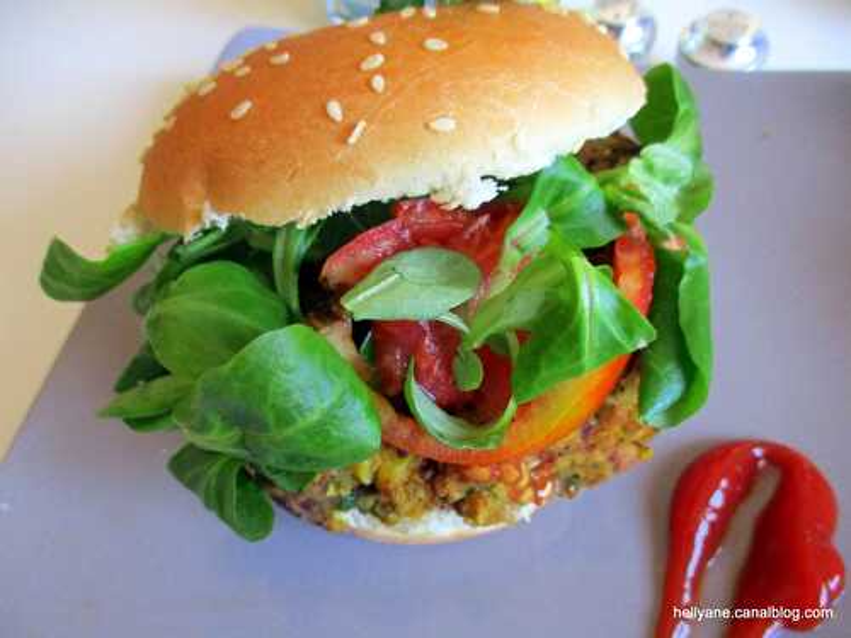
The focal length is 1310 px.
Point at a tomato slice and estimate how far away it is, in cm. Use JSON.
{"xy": [559, 398], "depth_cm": 23.9}
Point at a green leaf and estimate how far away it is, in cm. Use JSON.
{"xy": [285, 405], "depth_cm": 22.5}
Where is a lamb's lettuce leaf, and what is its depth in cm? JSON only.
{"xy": [92, 273], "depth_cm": 25.5}
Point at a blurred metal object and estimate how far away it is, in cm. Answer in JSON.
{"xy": [725, 41], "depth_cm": 37.7}
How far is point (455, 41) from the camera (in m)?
0.236
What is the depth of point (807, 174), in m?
0.332
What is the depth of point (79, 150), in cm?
36.7
